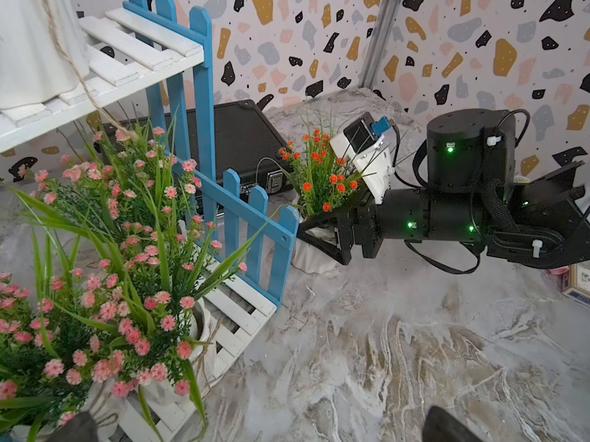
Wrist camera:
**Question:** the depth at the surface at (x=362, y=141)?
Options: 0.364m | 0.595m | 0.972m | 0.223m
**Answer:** 0.364m

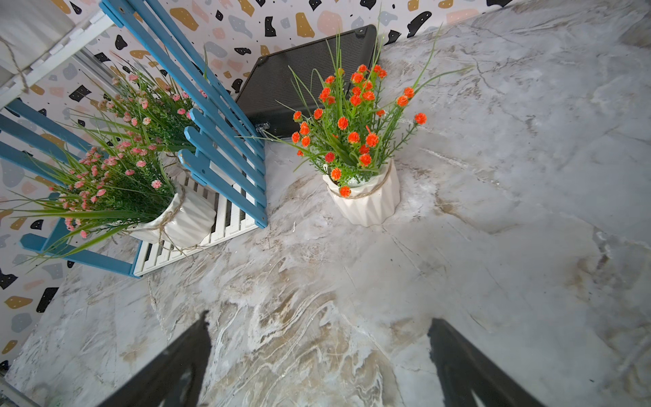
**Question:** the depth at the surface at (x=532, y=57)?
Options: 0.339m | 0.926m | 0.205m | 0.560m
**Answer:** 0.339m

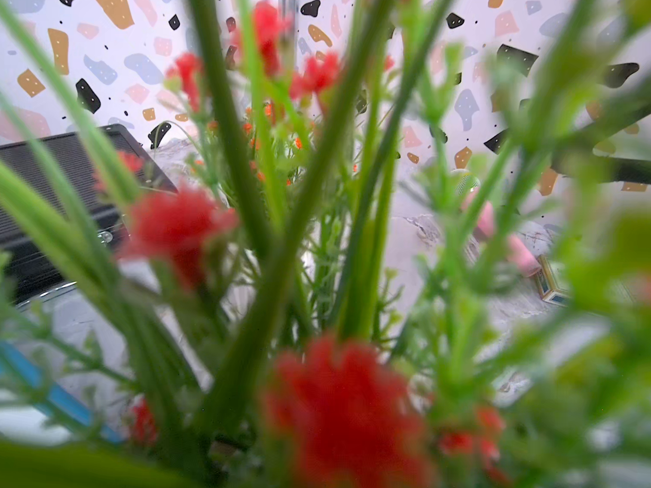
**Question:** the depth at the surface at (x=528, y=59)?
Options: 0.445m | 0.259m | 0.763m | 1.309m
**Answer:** 0.445m

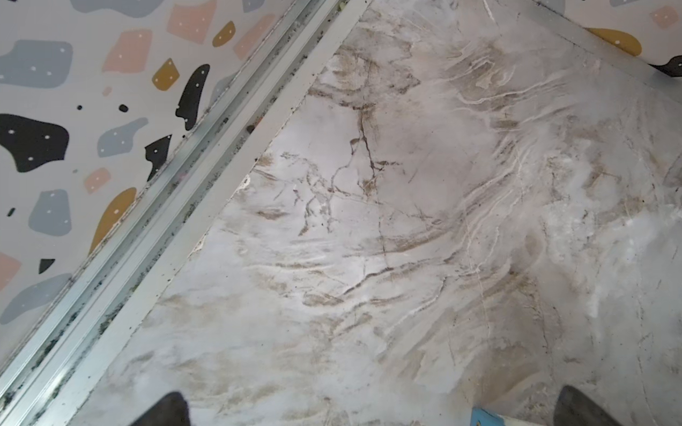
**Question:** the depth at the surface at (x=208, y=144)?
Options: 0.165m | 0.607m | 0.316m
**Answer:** 0.316m

